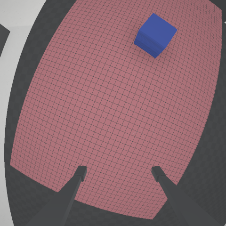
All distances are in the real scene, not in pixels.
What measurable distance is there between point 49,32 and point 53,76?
9.0cm

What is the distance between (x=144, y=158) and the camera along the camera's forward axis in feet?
0.705

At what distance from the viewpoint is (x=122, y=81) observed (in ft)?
0.682

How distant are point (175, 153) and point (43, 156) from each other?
23.6 cm

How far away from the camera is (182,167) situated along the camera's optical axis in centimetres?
21.9

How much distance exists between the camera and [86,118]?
0.683 feet

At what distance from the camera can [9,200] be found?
210 mm

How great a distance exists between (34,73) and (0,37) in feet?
4.712

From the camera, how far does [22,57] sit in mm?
199

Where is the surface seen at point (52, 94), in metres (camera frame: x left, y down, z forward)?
(0.099, -0.031, 0.204)

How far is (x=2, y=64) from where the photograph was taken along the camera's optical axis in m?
1.015

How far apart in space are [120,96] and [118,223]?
0.264m

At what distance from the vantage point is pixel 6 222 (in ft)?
3.593

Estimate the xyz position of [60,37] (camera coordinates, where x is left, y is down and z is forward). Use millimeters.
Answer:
(91, -133, 200)

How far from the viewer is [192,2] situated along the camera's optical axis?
0.673 ft

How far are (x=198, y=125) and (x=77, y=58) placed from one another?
244 mm

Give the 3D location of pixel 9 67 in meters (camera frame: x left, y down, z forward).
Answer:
(1.041, -0.467, 1.022)
